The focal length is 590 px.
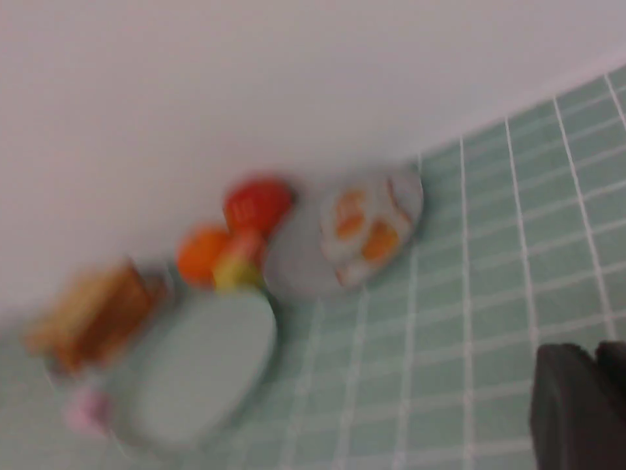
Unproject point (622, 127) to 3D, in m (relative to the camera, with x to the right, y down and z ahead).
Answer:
(0.253, -0.088, 0.474)

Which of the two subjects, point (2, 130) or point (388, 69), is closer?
point (388, 69)

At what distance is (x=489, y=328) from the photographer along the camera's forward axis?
420 millimetres

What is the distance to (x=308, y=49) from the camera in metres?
0.583

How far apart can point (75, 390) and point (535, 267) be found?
1.753 ft

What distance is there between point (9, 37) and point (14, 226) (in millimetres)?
296

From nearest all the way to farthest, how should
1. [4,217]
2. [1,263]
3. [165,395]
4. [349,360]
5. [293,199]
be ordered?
[349,360] < [165,395] < [293,199] < [4,217] < [1,263]

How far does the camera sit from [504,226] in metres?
0.480

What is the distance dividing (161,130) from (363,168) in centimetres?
23.2

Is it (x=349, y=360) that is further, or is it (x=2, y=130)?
(x=2, y=130)

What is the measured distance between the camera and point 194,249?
2.158 ft

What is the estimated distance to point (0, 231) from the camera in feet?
2.742

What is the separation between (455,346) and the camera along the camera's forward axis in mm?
428

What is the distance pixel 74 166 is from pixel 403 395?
0.513m

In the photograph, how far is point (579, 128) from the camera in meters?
0.504

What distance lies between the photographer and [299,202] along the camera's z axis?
0.695 meters

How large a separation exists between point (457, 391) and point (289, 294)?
0.732 feet

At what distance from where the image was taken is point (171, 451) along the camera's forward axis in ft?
1.709

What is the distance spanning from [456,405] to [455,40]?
342mm

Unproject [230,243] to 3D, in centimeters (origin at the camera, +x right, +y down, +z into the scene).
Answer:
(-9.0, 0.9, 65.2)

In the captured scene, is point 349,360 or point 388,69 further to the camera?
point 388,69

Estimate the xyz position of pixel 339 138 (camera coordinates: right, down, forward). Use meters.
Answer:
(0.029, -0.107, 0.658)

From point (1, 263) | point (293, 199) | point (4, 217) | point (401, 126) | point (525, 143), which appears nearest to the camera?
point (525, 143)
